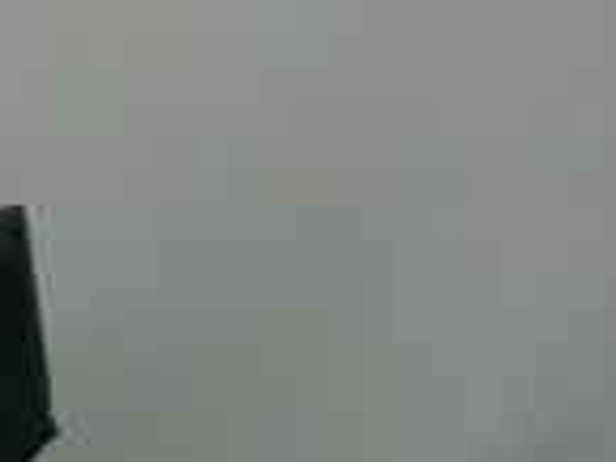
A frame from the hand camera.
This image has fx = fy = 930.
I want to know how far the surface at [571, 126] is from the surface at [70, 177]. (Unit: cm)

12.3 cm

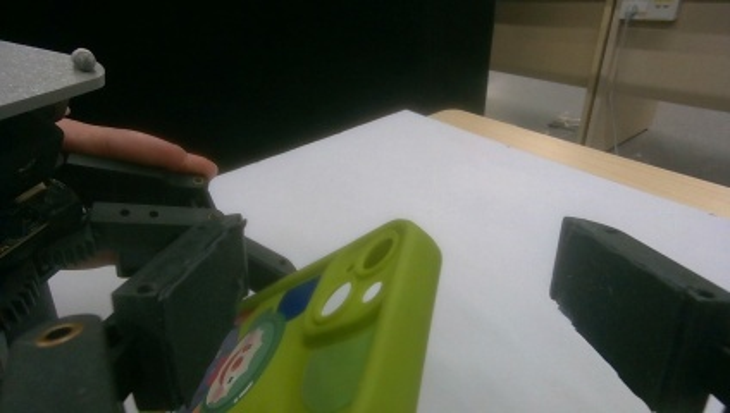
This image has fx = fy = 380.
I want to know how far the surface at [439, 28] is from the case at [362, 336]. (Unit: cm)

127.0 cm

